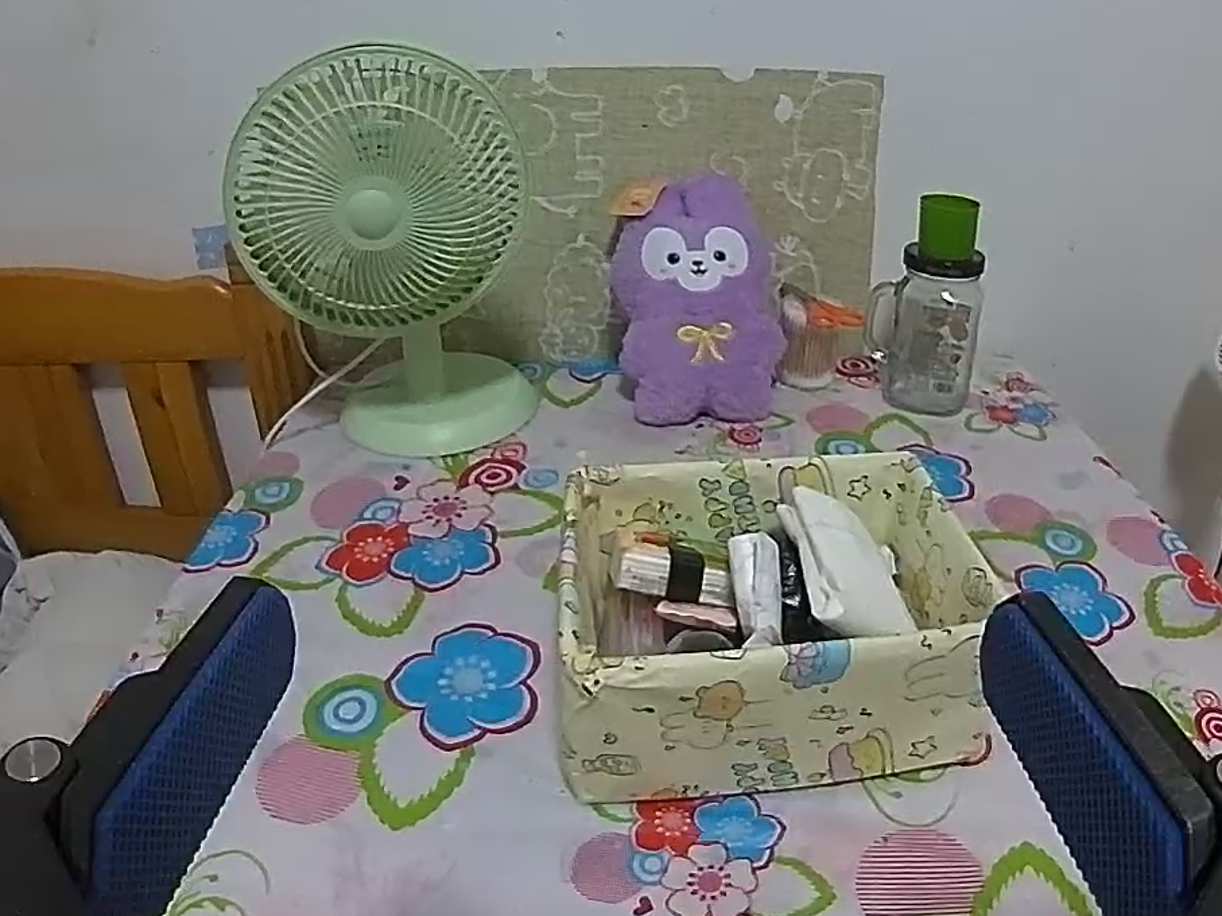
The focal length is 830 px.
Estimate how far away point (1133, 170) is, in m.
0.760
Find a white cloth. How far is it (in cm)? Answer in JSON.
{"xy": [73, 614], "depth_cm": 55.4}
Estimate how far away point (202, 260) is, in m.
0.762
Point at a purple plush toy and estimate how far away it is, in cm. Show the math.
Position in the image: (694, 267)
Edges: (684, 181), (708, 412)
Apparent span = sqrt((708 - 684)^2 + (412 - 181)^2) = 232 px
True span ≈ 20.9 cm
Distance = focal length * true span / apparent span = 830 * 20.9 / 232 = 74.8 cm
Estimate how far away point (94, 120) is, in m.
0.700
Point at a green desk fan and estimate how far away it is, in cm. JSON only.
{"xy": [380, 163], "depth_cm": 52.2}
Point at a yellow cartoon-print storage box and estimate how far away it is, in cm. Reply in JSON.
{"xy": [822, 711], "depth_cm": 31.8}
